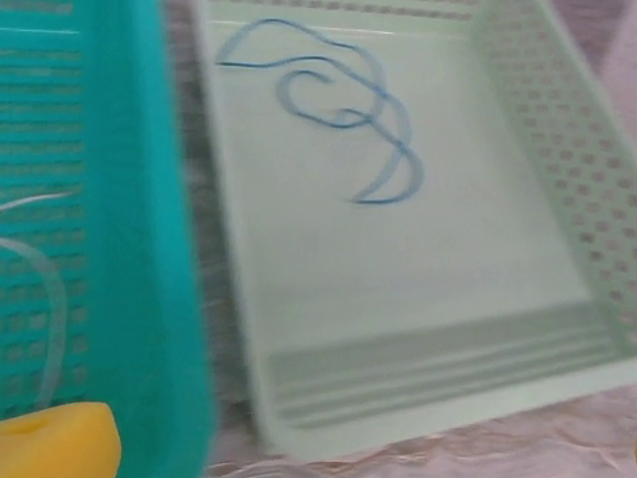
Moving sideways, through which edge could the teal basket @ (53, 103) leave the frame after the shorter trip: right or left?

Left.

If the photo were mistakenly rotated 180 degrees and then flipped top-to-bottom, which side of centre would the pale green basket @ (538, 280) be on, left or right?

Left.

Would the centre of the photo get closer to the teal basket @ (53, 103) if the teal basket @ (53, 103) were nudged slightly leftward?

No.

